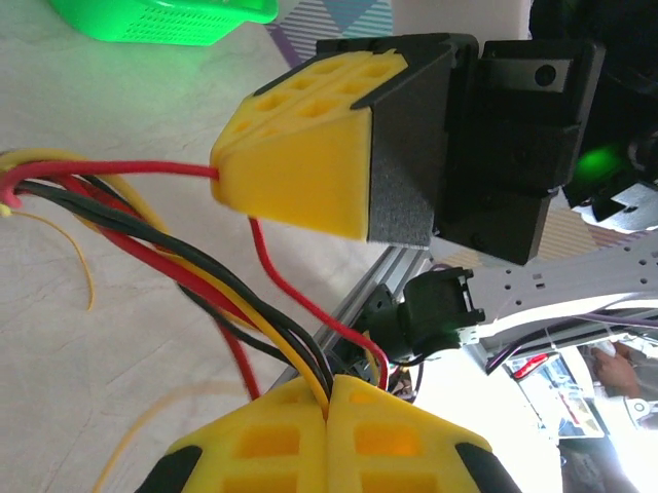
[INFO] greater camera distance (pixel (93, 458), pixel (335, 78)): Pixel (93, 458).
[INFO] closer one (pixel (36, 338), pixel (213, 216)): Pixel (36, 338).
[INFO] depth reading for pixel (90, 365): 27.2 centimeters.
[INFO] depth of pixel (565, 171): 11.9 centimeters.
